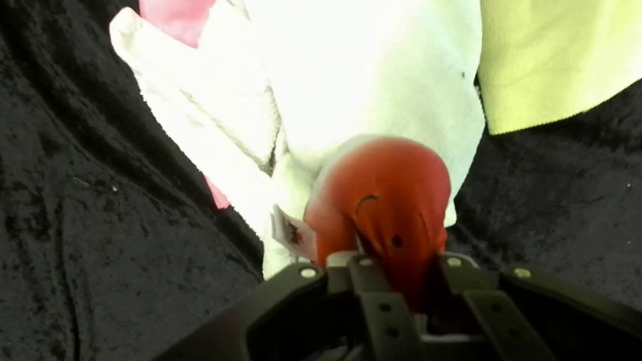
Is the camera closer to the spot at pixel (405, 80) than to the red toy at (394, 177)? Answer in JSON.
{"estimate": false}
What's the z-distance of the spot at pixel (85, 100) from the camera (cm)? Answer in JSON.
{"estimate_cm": 32.4}
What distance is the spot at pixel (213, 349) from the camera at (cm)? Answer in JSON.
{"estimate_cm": 8.8}
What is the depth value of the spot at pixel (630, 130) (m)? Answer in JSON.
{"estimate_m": 0.345}
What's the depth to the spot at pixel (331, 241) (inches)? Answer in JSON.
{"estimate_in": 5.9}
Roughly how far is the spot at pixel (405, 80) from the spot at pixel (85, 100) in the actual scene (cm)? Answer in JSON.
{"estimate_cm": 26.1}
